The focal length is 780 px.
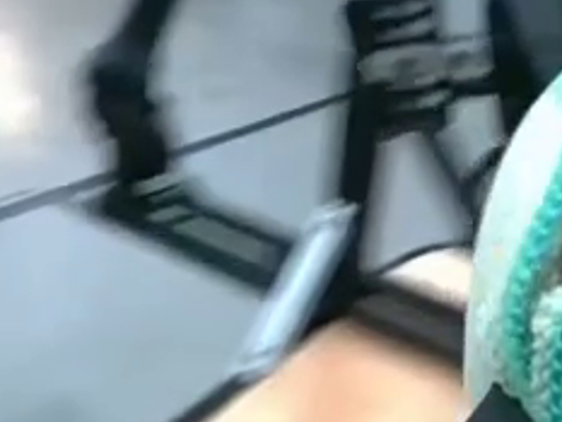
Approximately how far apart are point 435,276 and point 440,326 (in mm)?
84

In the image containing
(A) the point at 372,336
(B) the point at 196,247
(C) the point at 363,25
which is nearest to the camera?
(C) the point at 363,25

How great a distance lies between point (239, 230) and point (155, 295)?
5.042ft

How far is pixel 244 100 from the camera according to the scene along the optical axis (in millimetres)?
3488

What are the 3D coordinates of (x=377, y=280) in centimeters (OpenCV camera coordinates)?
(8.9, 6.4, 71.3)

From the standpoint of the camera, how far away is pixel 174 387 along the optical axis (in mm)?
1931

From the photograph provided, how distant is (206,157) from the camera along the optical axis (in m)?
3.041

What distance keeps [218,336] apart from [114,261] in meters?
0.475

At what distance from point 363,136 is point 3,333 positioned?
1.689 metres

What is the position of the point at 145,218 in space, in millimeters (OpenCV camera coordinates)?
(-122, 9, 787)

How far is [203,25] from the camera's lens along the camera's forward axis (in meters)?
4.416

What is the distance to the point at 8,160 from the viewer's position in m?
2.933

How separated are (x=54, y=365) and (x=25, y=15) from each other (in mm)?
2771

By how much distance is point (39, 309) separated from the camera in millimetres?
2188

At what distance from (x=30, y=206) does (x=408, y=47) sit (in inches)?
100.66

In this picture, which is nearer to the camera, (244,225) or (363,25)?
(363,25)

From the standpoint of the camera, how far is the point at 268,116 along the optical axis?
3369 mm

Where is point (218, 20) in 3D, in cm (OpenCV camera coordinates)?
(-30.9, -103.1, 454.5)

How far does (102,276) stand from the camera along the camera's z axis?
2347 millimetres

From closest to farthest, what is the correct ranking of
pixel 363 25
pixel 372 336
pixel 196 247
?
pixel 363 25
pixel 372 336
pixel 196 247

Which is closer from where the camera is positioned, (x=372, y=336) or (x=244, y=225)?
(x=372, y=336)

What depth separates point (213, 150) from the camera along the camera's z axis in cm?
308.8
